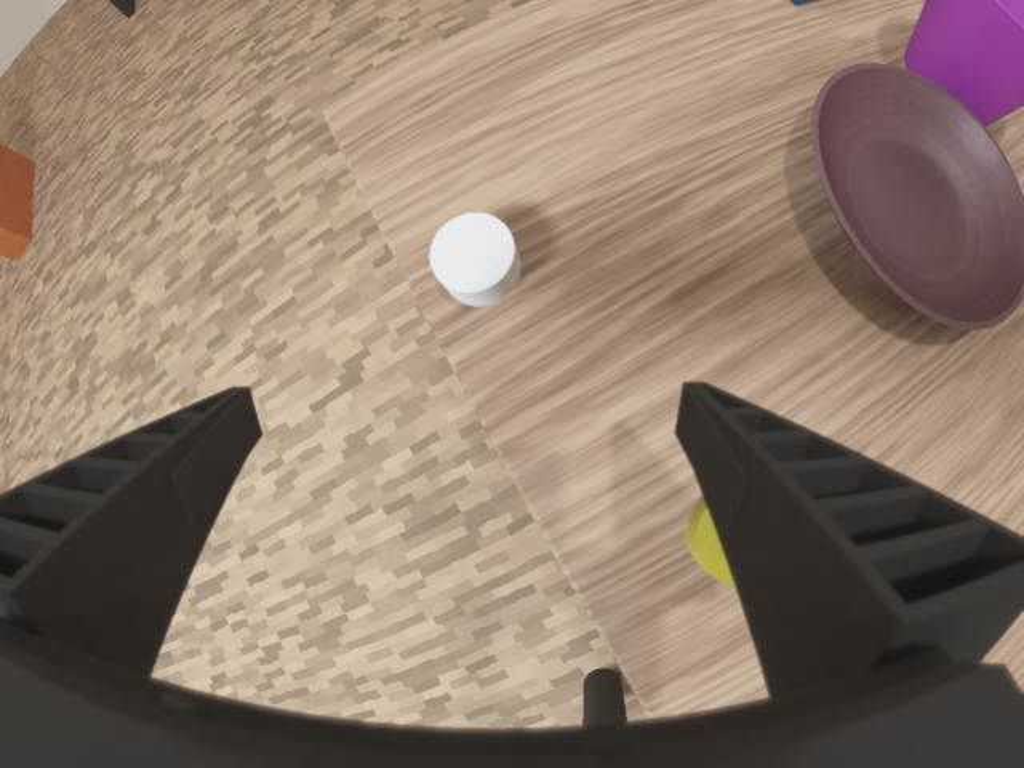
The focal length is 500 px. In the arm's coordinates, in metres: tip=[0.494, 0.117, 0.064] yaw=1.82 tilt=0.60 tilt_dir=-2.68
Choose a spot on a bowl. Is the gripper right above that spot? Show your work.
Bowl: pixel (922, 194)
Going straight down, the gripper lands at: (510, 423)
Gap right in the picture ≈ 0.185 m
Gap up in the picture ≈ 0.093 m
Picture right, in the arm's axes = (cos(yaw), sin(yaw)) = (cos(1.82), sin(1.82)) = (-0.247, 0.969)
Picture up, in the arm's axes = (-sin(yaw), cos(yaw)) = (-0.969, -0.247)
Move = gap right × picture right + gap up × picture up = 0.185 × (-0.247, 0.969) + 0.093 × (-0.969, -0.247) = (-0.136, 0.156) m
Goal = tip + move = (0.494, 0.117) + (-0.136, 0.156) = (0.358, 0.273) m
Length of the move = √((-0.136)² + 0.156²) = 0.207 m
Lined up (within 0.02 m)? 0.207 ≥ 0.02, so no
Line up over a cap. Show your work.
Cap: pixel (476, 260)
Going straight down, the gripper lands at: (510, 423)
Gap right in the picture ≈ -0.009 m
Gap up in the picture ≈ 0.054 m
Picture right, in the arm's axes = (cos(yaw), sin(yaw)) = (cos(1.82), sin(1.82)) = (-0.247, 0.969)
Picture up, in the arm's axes = (-sin(yaw), cos(yaw)) = (-0.969, -0.247)
Move = gap right × picture right + gap up × picture up = -0.009 × (-0.247, 0.969) + 0.054 × (-0.969, -0.247) = (-0.050, -0.022) m
Goal = tip + move = (0.494, 0.117) + (-0.050, -0.022) = (0.444, 0.095) m
Length of the move = √((-0.050)² + (-0.022)²) = 0.055 m
Lined up to begin with (within 0.02 m)? 0.055 ≥ 0.02, so no
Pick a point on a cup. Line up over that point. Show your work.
Cup: pixel (960, 58)
Going straight down, the gripper lands at: (510, 423)
Gap right in the picture ≈ 0.210 m
Gap up in the picture ≈ 0.151 m
Picture right, in the arm's axes = (cos(yaw), sin(yaw)) = (cos(1.82), sin(1.82)) = (-0.247, 0.969)
Picture up, in the arm's axes = (-sin(yaw), cos(yaw)) = (-0.969, -0.247)
Move = gap right × picture right + gap up × picture up = 0.210 × (-0.247, 0.969) + 0.151 × (-0.969, -0.247) = (-0.198, 0.166) m
Goal = tip + move = (0.494, 0.117) + (-0.198, 0.166) = (0.296, 0.283) m
Length of the move = √((-0.198)² + 0.166²) = 0.258 m
Lined up to begin with (within 0.02 m)? 0.258 ≥ 0.02, so no
